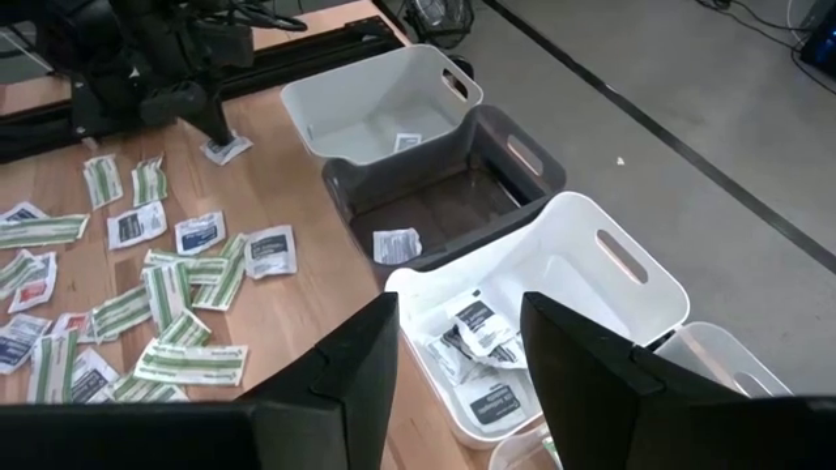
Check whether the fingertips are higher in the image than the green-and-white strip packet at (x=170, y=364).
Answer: Yes
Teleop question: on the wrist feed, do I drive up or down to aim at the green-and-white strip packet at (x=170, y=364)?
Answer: Down
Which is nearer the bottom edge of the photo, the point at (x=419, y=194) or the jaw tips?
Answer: The jaw tips
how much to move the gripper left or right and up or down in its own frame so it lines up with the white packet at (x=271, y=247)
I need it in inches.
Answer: 6.6 in left and 4.1 in down
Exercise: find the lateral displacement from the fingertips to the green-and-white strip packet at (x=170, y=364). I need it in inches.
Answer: 8.9 in left
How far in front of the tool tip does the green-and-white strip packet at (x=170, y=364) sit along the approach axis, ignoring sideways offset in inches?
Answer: 7.7 in
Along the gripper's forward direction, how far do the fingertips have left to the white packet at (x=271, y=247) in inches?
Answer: 11.7 in
